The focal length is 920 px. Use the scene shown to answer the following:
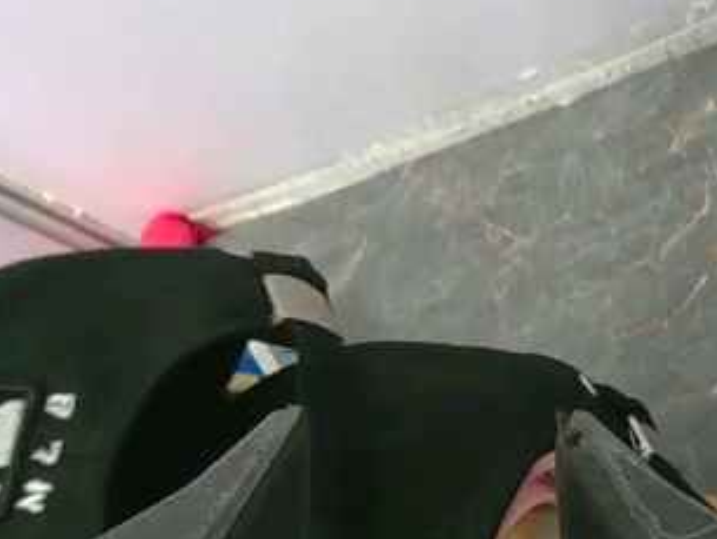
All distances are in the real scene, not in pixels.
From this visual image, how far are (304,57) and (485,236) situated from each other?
17.1 cm

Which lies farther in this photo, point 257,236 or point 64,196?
point 64,196

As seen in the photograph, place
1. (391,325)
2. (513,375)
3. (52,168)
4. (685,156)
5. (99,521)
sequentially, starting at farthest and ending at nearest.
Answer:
(52,168), (391,325), (685,156), (513,375), (99,521)

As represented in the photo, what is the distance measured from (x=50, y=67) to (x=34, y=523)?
588mm

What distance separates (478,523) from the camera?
205 millimetres

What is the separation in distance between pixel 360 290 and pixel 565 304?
190 millimetres

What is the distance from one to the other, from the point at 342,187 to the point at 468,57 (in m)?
0.190

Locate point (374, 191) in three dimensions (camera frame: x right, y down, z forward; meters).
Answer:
(0.014, -0.058, 0.702)

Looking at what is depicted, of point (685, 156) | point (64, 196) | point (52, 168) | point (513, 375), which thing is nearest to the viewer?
point (513, 375)

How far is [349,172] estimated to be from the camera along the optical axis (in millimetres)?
730

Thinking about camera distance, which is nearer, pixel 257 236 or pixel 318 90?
pixel 318 90

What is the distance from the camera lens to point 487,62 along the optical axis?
0.578 m

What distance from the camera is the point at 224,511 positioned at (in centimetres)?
10.0

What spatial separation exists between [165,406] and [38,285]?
0.200 ft

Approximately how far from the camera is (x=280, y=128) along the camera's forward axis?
2.348 ft

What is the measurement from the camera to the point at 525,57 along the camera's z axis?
0.568m

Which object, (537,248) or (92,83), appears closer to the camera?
(537,248)

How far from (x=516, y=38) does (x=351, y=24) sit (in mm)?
103

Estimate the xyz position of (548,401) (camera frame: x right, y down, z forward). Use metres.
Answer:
(0.050, 0.034, 0.234)

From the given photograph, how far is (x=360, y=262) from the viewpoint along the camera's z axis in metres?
0.676

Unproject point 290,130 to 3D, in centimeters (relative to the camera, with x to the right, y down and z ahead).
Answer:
(-5.0, -10.4, 71.5)

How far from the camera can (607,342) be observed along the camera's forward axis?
1.553ft

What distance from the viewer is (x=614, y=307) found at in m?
0.481
